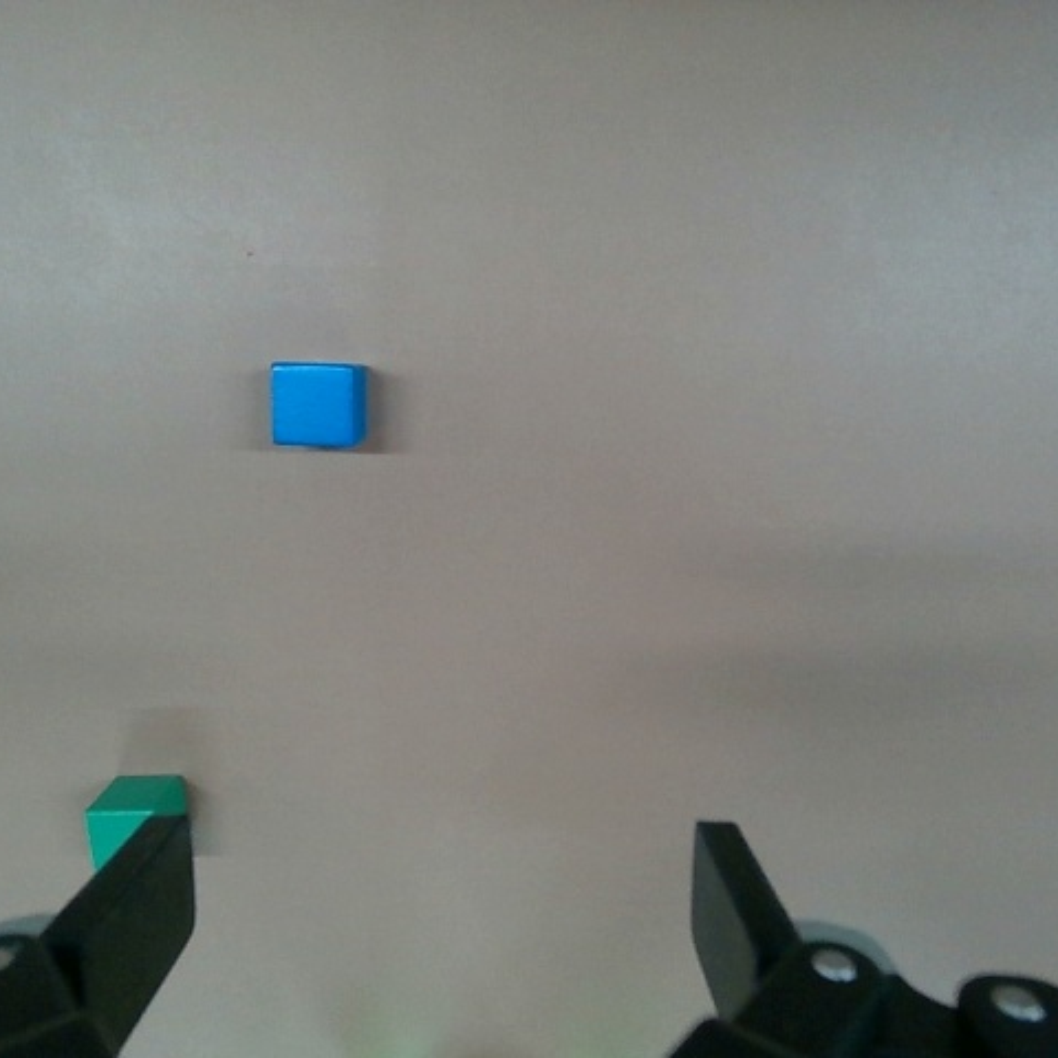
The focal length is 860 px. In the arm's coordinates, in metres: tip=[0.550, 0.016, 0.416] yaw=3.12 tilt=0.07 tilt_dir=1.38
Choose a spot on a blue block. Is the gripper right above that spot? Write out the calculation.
Blue block: at (318, 397)
Where the gripper would land: (492, 508)
Error right in the picture ≈ -0.103 m
Error up in the picture ≈ 0.077 m
Picture right, in the arm's axes = (cos(yaw), sin(yaw)) = (cos(3.12), sin(3.12)) = (-1.000, 0.022)
Picture up, in the arm's axes = (-sin(yaw), cos(yaw)) = (-0.022, -1.000)
Move = error right × picture right + error up × picture up = -0.103 × (-1.000, 0.022) + 0.077 × (-0.022, -1.000) = (0.101, -0.079) m
Target = tip + move = (0.550, 0.016) + (0.101, -0.079) = (0.651, -0.063) m
Length of the move = √(0.101² + (-0.079)²) = 0.128 m
Lined up (within 0.02 m)? 0.128 ≥ 0.02, so no
